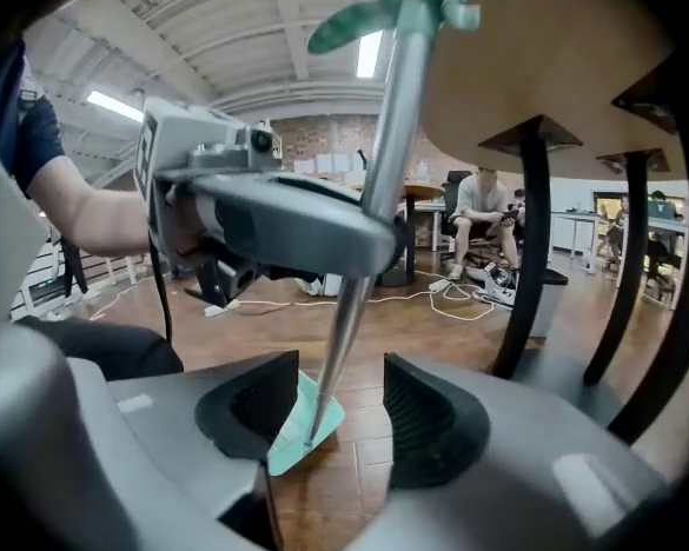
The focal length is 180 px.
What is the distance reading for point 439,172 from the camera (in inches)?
98.22

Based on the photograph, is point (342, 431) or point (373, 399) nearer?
point (342, 431)

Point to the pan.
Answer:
(305, 425)

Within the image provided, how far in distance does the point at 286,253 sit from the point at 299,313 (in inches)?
37.21

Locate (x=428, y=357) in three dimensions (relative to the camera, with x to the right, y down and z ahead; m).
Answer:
(0.308, 0.306, 0.594)

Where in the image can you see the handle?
(398, 125)

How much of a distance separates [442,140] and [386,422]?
0.75 m

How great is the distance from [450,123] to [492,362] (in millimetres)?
756

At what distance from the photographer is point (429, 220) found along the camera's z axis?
276.1 cm

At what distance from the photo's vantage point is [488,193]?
3.667 feet

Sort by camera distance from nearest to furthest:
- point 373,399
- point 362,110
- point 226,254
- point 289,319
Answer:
point 226,254 < point 373,399 < point 289,319 < point 362,110

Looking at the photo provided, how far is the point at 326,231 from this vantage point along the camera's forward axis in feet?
0.25

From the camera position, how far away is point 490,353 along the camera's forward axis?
546 millimetres

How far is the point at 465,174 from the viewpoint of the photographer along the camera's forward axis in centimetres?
174.7

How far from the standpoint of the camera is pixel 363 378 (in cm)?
53.5

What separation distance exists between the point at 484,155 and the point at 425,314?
0.76 meters

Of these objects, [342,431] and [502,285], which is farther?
[502,285]

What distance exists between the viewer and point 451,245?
2.29 m

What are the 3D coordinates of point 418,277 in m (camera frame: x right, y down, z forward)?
(0.656, 0.019, 1.503)
